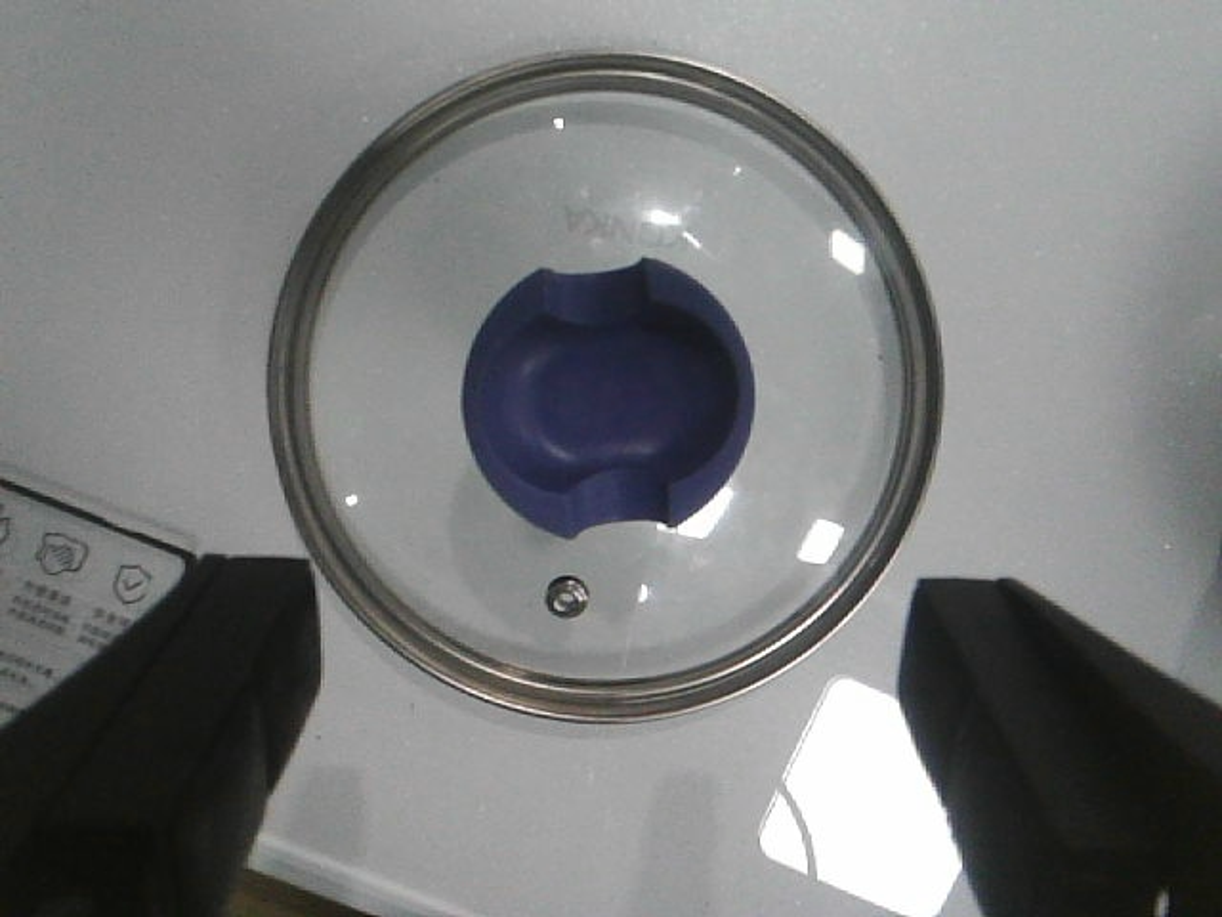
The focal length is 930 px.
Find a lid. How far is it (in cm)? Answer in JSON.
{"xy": [608, 371], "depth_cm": 20.8}
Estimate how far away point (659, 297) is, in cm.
19.9
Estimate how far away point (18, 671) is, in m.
0.250
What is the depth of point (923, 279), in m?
0.240
